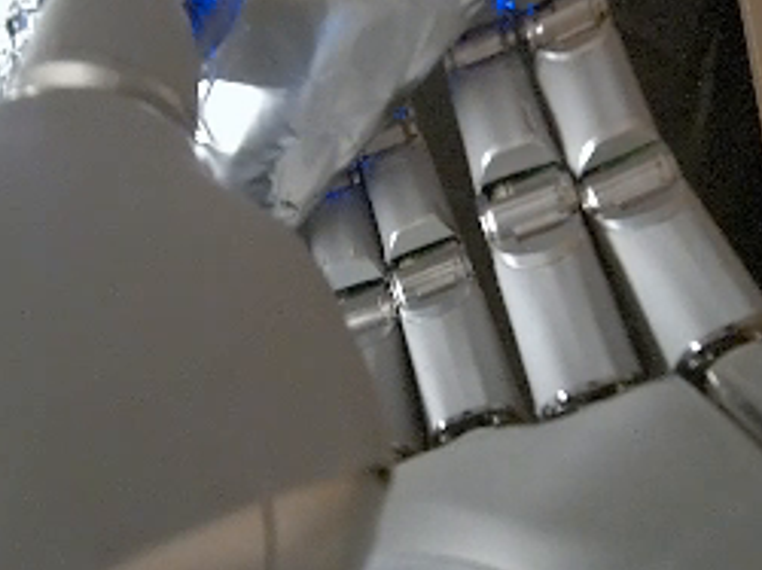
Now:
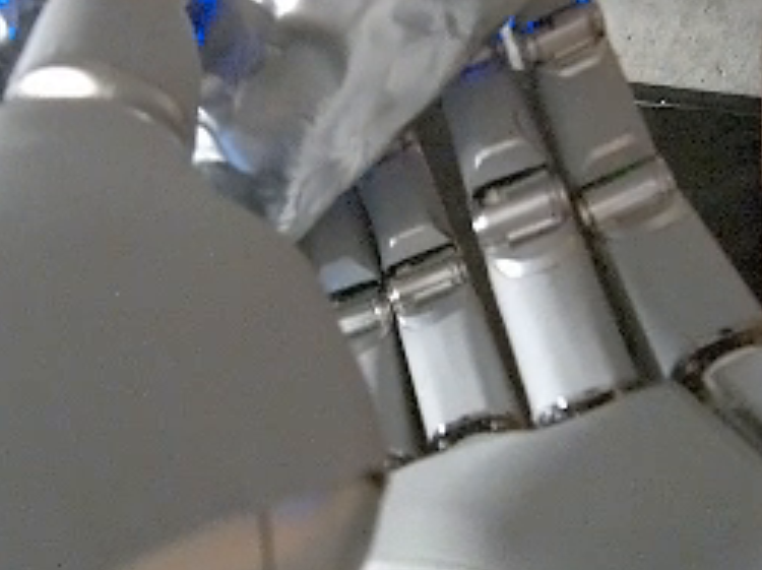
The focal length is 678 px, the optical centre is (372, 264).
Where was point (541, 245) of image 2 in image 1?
moved
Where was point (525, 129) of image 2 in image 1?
moved
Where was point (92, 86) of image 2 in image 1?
on the gripper
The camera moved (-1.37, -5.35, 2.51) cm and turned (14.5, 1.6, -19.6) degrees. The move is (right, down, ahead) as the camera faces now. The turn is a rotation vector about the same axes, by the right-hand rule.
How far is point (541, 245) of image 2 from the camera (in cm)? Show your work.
In image 1: it moved, so can't triangulate
Depth by eye ≈ 10.1 cm
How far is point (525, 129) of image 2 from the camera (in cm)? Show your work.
In image 1: it moved, so can't triangulate
Depth by eye ≈ 10.7 cm
